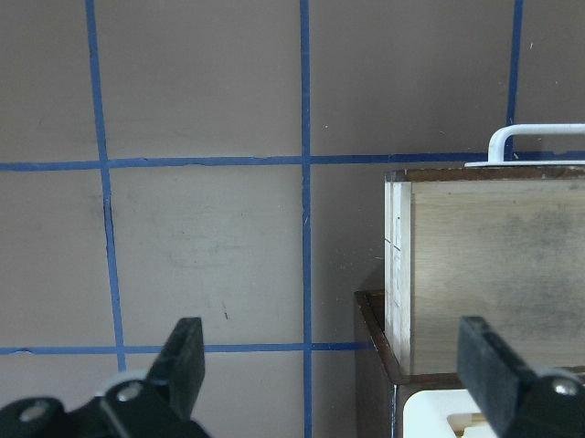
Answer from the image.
In this image, the depth of the drawer @ 494,264 is roughly 39.4 centimeters.
Lining my fingers up with the drawer @ 494,264 takes a sideways move of 16.3 centimeters right.
